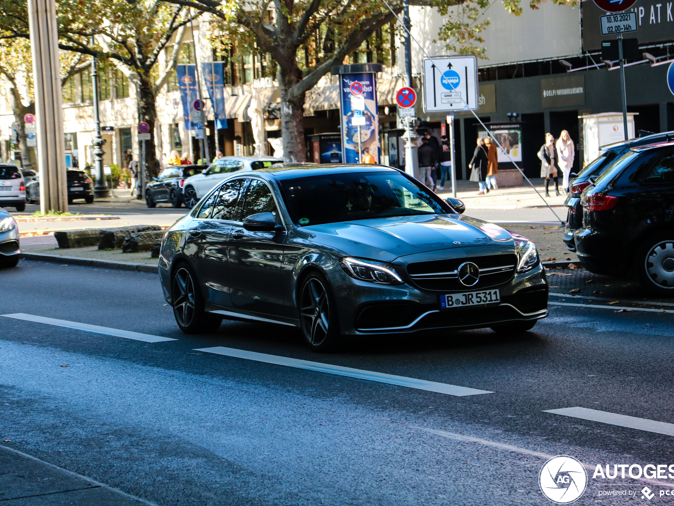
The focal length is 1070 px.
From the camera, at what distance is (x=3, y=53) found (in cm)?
5997

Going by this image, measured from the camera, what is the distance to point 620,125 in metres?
27.6

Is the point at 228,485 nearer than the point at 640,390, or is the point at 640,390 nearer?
the point at 228,485

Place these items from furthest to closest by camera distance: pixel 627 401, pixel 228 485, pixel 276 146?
pixel 276 146 > pixel 627 401 > pixel 228 485

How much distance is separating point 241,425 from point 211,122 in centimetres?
5569

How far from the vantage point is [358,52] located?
4256 cm

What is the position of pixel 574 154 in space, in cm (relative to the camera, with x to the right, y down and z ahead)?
(672, -279, 3032)

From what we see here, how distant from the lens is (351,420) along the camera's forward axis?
604cm

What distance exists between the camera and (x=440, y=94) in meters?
22.4

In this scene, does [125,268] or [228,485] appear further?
[125,268]

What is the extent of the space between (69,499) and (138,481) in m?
0.46

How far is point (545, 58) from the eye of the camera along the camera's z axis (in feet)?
130

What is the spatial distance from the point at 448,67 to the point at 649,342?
15277 mm

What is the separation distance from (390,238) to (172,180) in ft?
99.6

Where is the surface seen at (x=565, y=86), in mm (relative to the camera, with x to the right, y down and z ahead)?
(8285, -6040, 38829)

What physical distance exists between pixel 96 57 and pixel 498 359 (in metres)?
37.2

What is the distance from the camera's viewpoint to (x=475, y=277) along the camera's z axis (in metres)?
7.96

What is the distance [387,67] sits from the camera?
159 ft

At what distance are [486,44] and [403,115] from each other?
12.4 m

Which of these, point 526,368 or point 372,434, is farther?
point 526,368

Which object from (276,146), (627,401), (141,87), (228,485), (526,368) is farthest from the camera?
(276,146)

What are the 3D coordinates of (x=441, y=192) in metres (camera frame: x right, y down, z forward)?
(3.47, -2.02, 35.53)

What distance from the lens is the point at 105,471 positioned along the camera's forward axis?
517 centimetres
